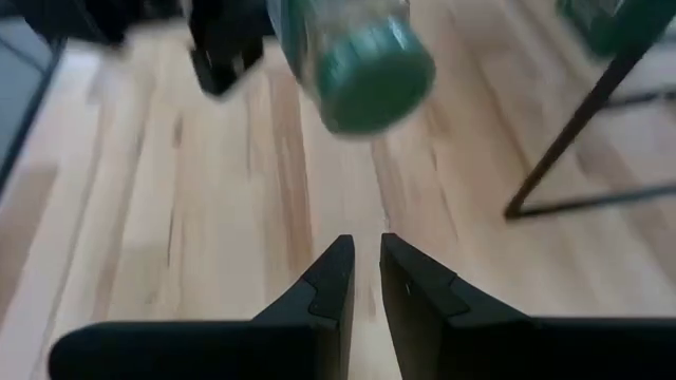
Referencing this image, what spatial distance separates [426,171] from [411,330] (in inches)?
10.85

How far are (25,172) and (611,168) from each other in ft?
1.967

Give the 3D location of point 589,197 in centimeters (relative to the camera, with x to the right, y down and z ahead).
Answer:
(23.3, 0.7, 31.2)

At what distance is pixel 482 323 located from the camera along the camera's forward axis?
56 millimetres

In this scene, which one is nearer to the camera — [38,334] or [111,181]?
[38,334]

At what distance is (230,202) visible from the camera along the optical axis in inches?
13.13

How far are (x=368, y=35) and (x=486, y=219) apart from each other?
0.818 feet

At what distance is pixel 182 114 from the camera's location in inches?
15.65

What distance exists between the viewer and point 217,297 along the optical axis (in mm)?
287

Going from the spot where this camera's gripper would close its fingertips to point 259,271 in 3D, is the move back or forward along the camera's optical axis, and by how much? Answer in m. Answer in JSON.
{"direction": "forward", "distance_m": 0.187}

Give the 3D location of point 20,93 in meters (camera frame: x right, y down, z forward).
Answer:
(-0.401, -0.124, 0.434)

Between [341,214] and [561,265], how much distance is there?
0.621 ft

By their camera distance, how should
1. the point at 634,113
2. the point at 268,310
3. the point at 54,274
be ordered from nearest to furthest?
the point at 268,310 < the point at 54,274 < the point at 634,113

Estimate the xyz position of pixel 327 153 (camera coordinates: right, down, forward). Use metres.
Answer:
(-0.008, -0.038, 0.356)

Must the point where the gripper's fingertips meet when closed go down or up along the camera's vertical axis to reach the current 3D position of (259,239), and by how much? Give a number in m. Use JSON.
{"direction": "down", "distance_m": 0.025}

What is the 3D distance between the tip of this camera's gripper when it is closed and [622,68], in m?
0.162

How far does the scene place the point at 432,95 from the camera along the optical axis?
0.387 meters

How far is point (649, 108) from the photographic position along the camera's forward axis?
0.360 m

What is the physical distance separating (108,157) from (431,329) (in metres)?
0.411

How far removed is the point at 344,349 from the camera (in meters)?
0.070

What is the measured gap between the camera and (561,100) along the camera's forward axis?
37.2 cm

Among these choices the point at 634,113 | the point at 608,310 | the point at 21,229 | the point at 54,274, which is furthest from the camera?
the point at 634,113

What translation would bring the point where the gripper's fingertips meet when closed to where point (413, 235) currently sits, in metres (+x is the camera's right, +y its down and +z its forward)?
(0.058, 0.021, 0.195)

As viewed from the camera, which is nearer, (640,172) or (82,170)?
(640,172)

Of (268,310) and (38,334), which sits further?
(38,334)

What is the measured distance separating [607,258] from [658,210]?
73 mm

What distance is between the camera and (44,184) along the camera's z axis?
358mm
